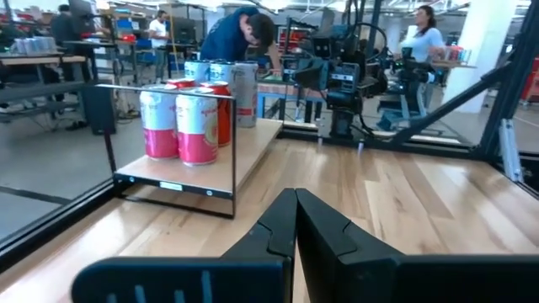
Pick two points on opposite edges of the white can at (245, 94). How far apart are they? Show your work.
Actual size ≈ 15.4 cm
Edge pixels: (245, 62), (245, 127)
Size in the image = 127 − 62 = 65 px
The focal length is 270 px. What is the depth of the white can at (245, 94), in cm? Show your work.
Distance from the camera = focal length × actual size ÷ size in the image = 270 × 15.4 ÷ 65 = 64.0 cm
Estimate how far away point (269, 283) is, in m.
0.04
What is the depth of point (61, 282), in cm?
27.7
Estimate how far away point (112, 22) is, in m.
4.16
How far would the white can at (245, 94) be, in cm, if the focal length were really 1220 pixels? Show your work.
Distance from the camera = focal length × actual size ÷ size in the image = 1220 × 15.4 ÷ 65 = 289.0 cm
